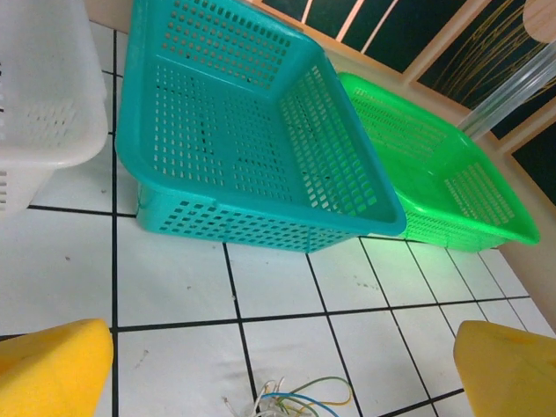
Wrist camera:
Camera-wise, pixel (56, 36) or pixel (245, 249), which is closer? Tell me briefly.
Answer:
Pixel (56, 36), by the look of it.
Pixel (167, 366) is less than 20 inches from camera, true? Write 1 for yes and 0 for no.
Answer:
1
What's the z-distance of pixel (471, 400) from the camera? Tell me briefly.
Answer:
Close to 3.4 inches.
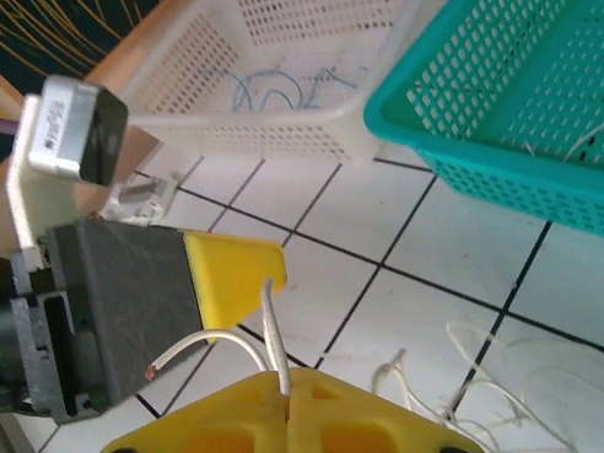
Camera-wise, pixel (507, 63) or pixel (424, 307), which is closer? Tell me briefly.
Answer:
Pixel (424, 307), by the look of it.
Pixel (312, 260) is less than 8 inches from camera, true? Write 1 for yes and 0 for no.
Answer:
0
What's the z-distance of pixel (179, 26) from the camera? Tell me briefly.
Answer:
Close to 24.4 inches.
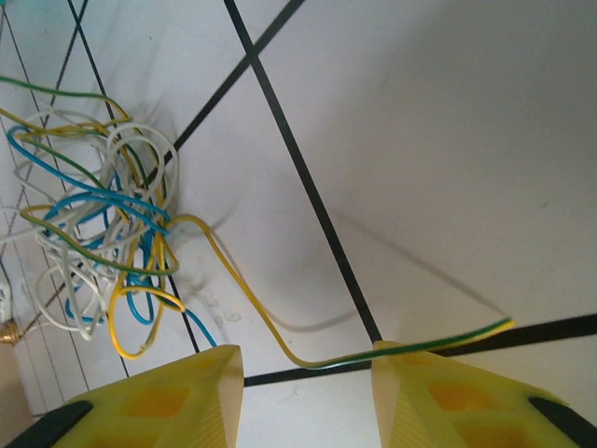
Camera-wise, pixel (438, 267) or pixel (244, 360), which is closer? Tell me briefly.
Answer:
Pixel (438, 267), by the look of it.
Pixel (502, 273) is less than 5.1 inches from camera, true? Write 1 for yes and 0 for no.
Answer:
1
What's the z-distance of pixel (115, 180) from the camera? Tell me briefly.
Answer:
Close to 6.5 inches.
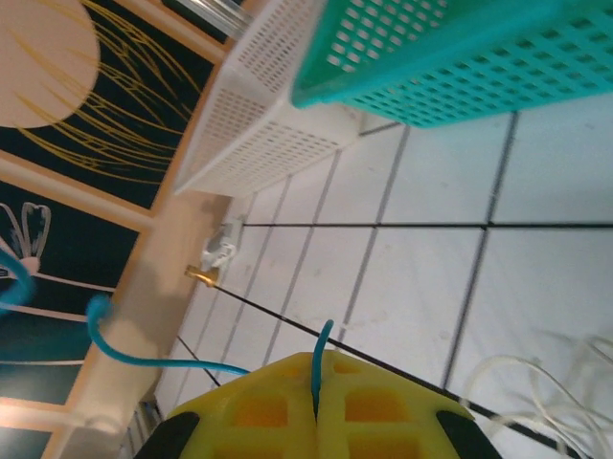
Camera-wise, pixel (556, 173) or pixel (187, 50), which is closer? Tell me briefly.
Answer:
Pixel (556, 173), by the look of it.
Pixel (508, 238) is less than 20 inches from camera, true? Write 1 for yes and 0 for no.
Answer:
1
What's the z-distance of pixel (243, 304) from the camera? Tell me briefly.
Answer:
Close to 18.3 inches.
